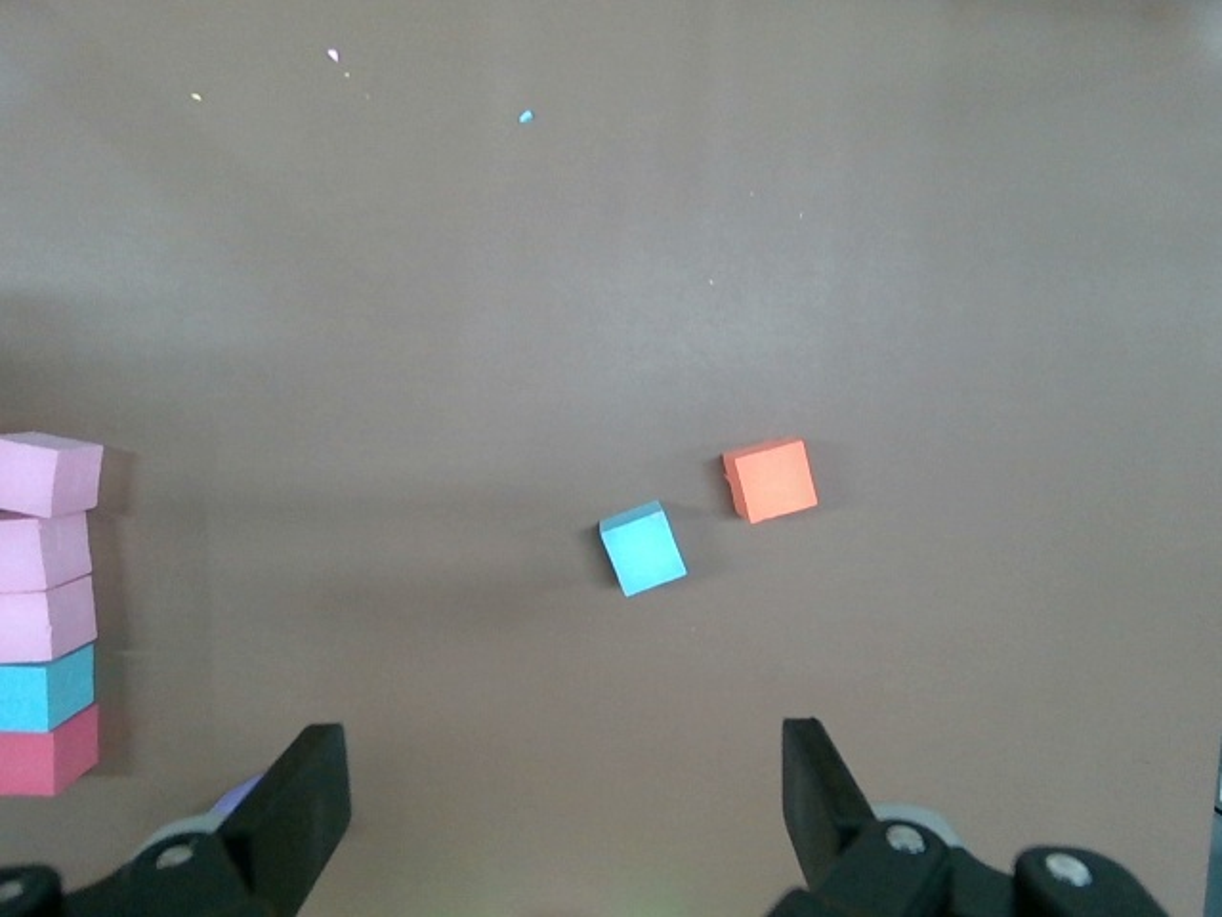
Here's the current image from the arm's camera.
<question>From the camera's view, to reach the blue block near (638, 539), which way must the pink foam cube near (44, 553) travel horizontally? Return JSON.</question>
<answer>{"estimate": "right"}</answer>
<question>Which side of the image would the pink block near (48, 472) move toward on its way to the blue block near (638, 539), the left or the right? Return JSON.</question>
<answer>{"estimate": "right"}</answer>
<question>Would the blue block near (638, 539) turn out too wide for fingers spreading to 10 centimetres? Return JSON.</question>
<answer>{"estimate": false}</answer>
